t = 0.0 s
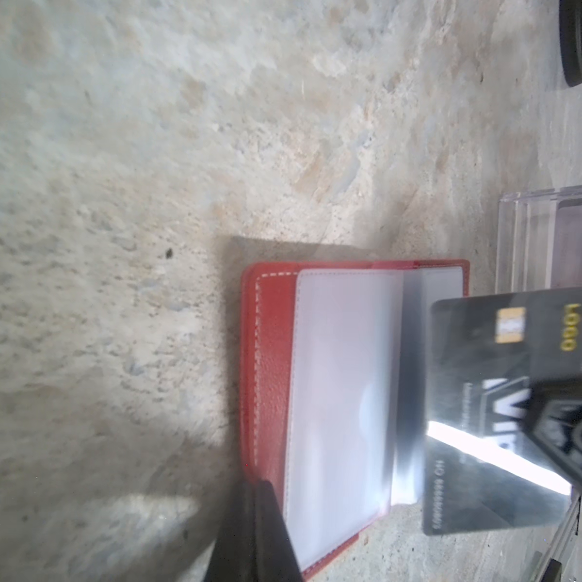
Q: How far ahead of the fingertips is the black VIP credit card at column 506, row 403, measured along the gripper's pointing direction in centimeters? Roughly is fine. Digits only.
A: 3
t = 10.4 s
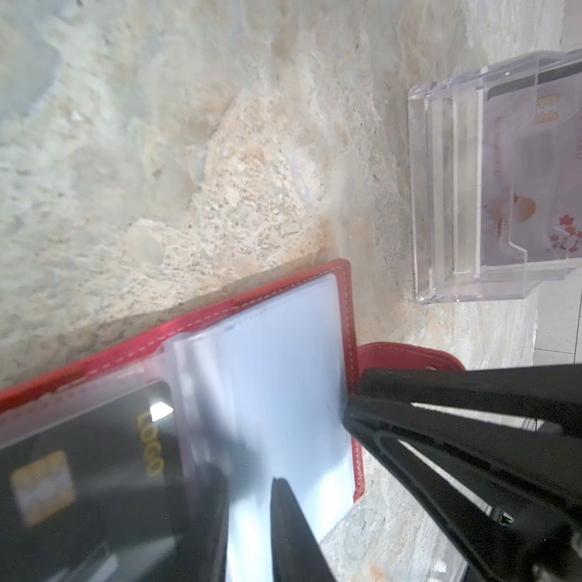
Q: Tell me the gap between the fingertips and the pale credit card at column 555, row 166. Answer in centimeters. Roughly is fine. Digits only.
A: 22
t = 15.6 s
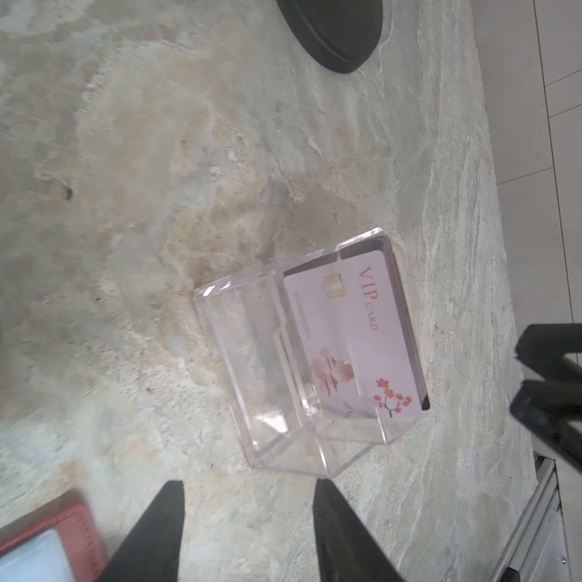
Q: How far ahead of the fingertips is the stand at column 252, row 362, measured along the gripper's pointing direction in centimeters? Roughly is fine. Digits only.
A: 10
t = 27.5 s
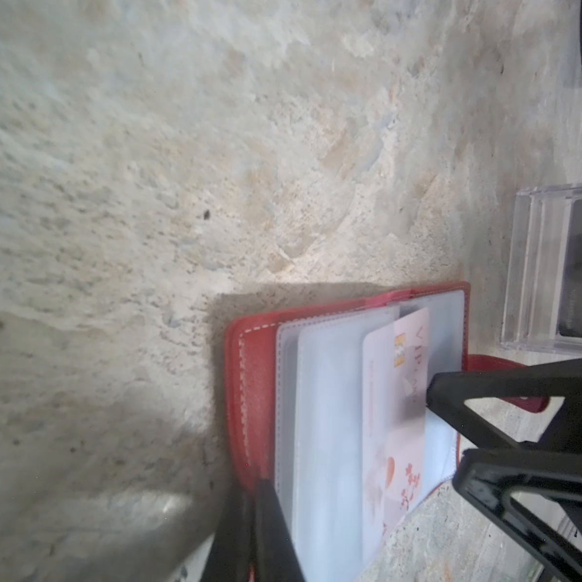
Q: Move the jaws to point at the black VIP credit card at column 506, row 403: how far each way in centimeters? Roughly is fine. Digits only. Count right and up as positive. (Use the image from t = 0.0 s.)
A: (+10, +0)
